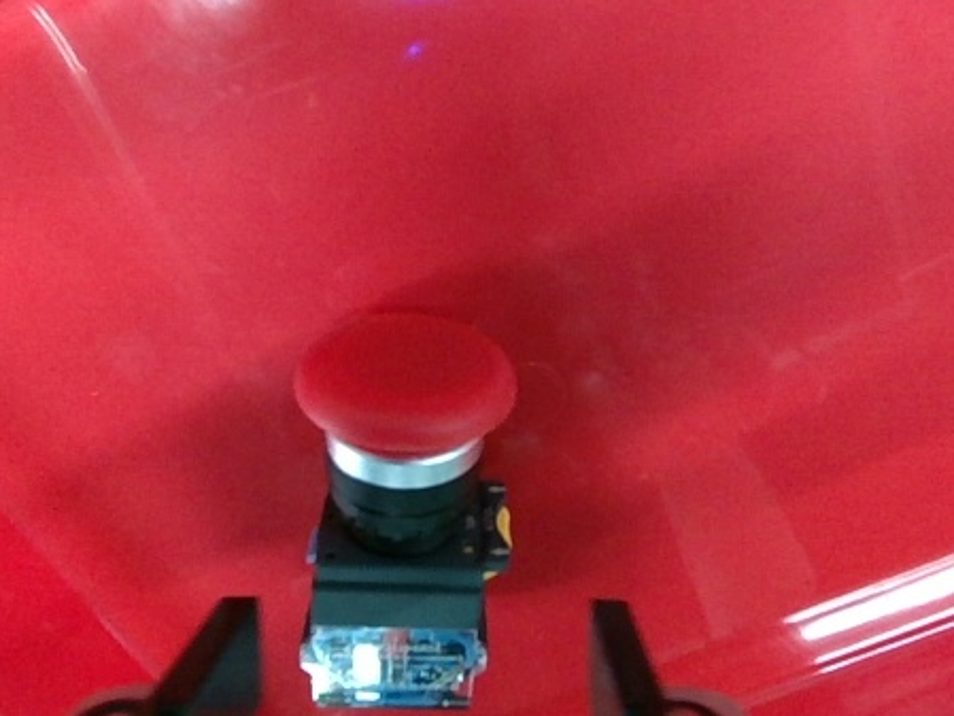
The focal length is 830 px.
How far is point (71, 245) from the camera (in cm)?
14.9
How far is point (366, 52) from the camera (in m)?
0.138
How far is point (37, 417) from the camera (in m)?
0.164
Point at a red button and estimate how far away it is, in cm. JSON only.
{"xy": [411, 385], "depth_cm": 14.0}
